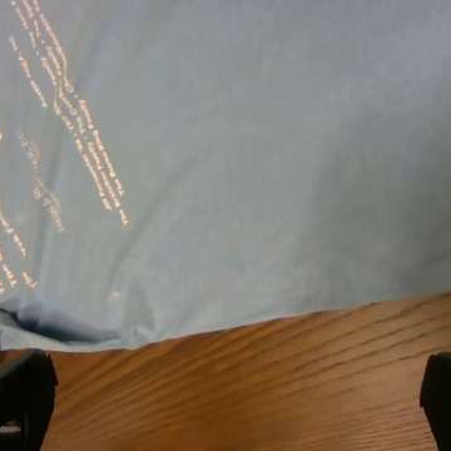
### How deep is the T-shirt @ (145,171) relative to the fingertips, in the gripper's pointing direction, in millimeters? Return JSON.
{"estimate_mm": 203}

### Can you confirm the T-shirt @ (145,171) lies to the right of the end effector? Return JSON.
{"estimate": false}

